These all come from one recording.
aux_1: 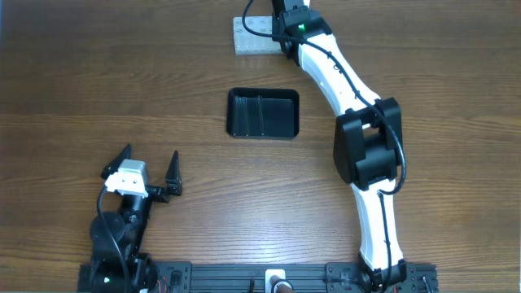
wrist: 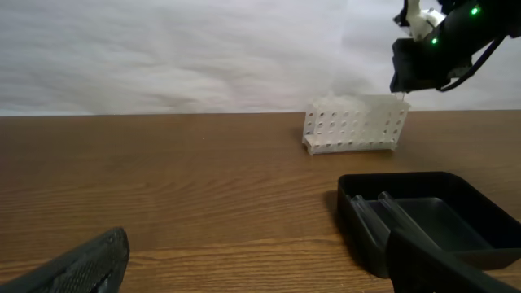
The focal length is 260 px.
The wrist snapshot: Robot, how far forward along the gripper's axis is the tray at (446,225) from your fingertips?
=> Roughly 19.9 centimeters.
